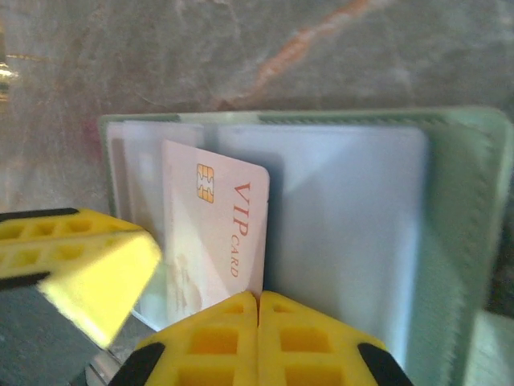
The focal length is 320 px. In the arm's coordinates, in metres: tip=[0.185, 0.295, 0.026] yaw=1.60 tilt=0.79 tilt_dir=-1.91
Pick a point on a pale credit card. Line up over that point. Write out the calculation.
Pale credit card: pixel (217, 193)
Where the gripper would land: (286, 294)
Gap right in the picture ≈ -0.016 m
Gap up in the picture ≈ 0.033 m
Picture right, in the arm's axes = (cos(yaw), sin(yaw)) = (cos(1.60), sin(1.60)) = (-0.029, 1.000)
Picture up, in the arm's axes = (-sin(yaw), cos(yaw)) = (-1.000, -0.029)
Move = gap right * picture right + gap up * picture up = -0.016 * (-0.029, 1.000) + 0.033 * (-1.000, -0.029) = (-0.033, -0.017) m
Goal = tip + move = (0.185, 0.295) + (-0.033, -0.017) = (0.152, 0.278) m
Length of the move = sqrt((-0.033)^2 + (-0.017)^2) = 0.037 m
Lined up before the move (within 0.02 m)? 0.037 >= 0.02, so no
